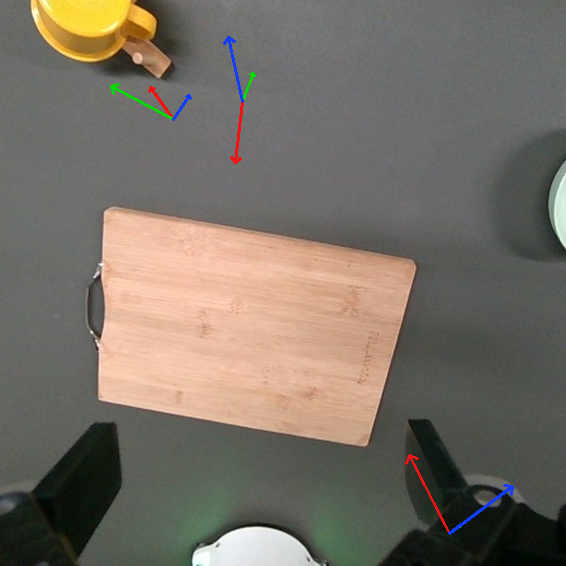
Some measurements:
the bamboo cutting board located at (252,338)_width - 330 millimetres
